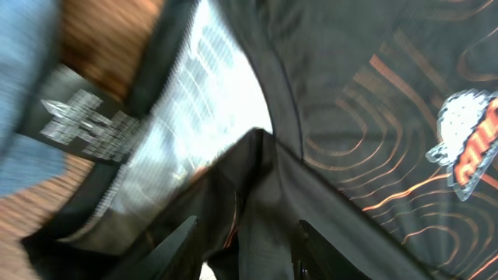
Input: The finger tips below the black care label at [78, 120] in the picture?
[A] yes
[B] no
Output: A
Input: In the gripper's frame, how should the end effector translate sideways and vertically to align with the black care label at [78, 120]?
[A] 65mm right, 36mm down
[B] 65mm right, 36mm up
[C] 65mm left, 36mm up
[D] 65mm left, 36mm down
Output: C
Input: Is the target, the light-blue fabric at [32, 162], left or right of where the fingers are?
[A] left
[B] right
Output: A
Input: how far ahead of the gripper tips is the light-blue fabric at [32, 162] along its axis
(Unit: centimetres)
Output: 1.0cm
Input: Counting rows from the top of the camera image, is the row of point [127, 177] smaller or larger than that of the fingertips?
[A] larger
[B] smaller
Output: B
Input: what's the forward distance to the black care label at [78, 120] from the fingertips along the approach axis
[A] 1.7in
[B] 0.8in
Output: B
